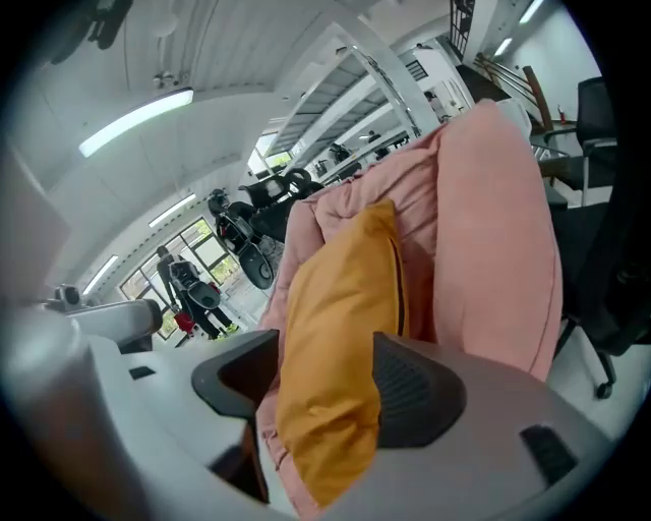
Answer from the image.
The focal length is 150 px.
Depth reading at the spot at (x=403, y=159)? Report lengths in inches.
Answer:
9.5 inches
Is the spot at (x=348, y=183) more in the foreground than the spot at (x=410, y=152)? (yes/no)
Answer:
no
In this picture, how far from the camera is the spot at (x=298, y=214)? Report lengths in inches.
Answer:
21.4 inches
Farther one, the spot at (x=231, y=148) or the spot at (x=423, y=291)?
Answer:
the spot at (x=231, y=148)
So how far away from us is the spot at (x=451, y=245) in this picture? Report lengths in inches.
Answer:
6.8 inches
